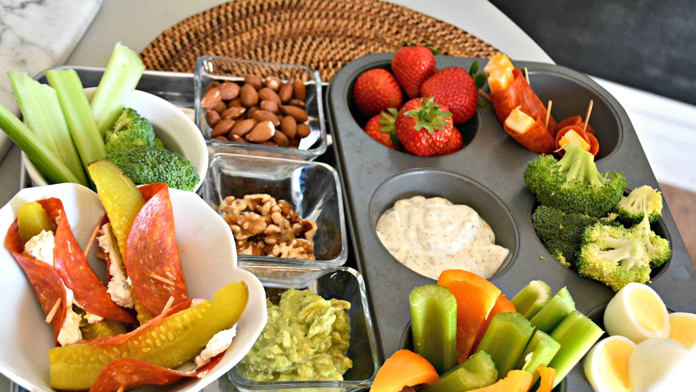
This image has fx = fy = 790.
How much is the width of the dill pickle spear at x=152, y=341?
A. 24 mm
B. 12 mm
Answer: A
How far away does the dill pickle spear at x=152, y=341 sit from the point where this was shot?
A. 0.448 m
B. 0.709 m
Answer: A
